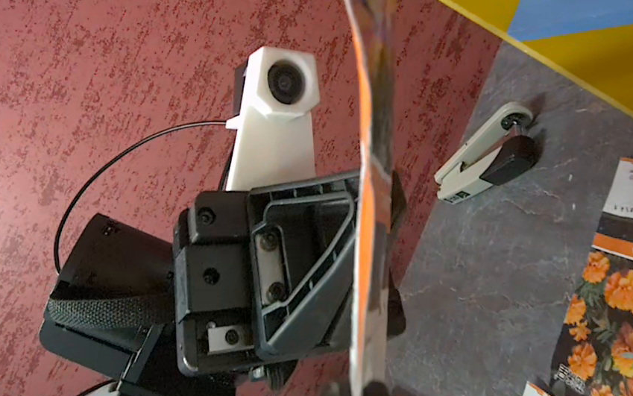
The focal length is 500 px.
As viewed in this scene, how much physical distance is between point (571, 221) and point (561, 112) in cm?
11.8

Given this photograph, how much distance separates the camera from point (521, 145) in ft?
1.593

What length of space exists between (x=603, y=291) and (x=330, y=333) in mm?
255

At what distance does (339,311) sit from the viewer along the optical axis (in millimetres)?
202

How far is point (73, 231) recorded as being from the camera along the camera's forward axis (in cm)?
66.1

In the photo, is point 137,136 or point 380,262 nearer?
point 380,262

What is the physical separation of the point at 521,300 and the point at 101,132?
1.710 ft

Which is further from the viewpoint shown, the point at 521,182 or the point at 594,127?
the point at 521,182

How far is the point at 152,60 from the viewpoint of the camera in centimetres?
64.6

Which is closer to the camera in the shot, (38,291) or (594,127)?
(594,127)

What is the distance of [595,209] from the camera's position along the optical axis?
0.395m

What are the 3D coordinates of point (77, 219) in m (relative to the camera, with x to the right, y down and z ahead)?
(-0.296, 0.020, 0.660)

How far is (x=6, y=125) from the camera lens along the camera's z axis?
24.80 inches

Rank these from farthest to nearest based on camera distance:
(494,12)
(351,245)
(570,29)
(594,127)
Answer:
(594,127), (494,12), (570,29), (351,245)

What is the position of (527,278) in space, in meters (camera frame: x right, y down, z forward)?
(0.189, 0.065, 0.446)

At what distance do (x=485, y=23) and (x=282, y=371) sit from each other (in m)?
0.243

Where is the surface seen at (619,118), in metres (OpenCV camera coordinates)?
(0.255, -0.062, 0.400)

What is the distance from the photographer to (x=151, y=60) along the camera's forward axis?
0.646 m

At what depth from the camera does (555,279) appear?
413 mm

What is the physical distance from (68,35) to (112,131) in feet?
0.402

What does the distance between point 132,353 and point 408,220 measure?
0.502m

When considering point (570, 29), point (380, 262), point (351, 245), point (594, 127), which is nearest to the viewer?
point (380, 262)

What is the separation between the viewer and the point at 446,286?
56.7 cm
